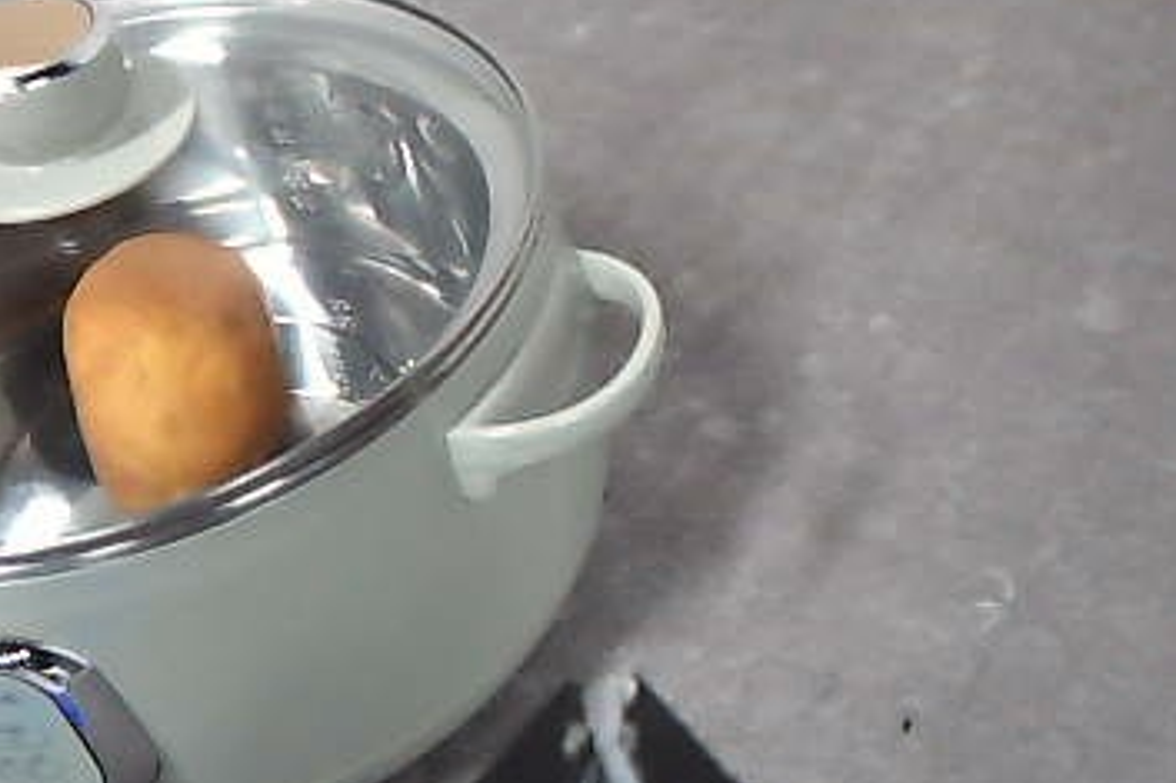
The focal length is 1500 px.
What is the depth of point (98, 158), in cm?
36.1
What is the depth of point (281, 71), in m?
0.461
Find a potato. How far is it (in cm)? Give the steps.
Location: (171, 358)
Opposite edges: (74, 390), (274, 340)
Span in pixels = √((274 - 74)² + (390 - 340)²) = 206 px
Physical span ≈ 5.6 cm
Depth = focal length × physical span / span in pixels = 1500 × 5.6 / 206 = 40.8 cm
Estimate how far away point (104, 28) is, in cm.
36.1
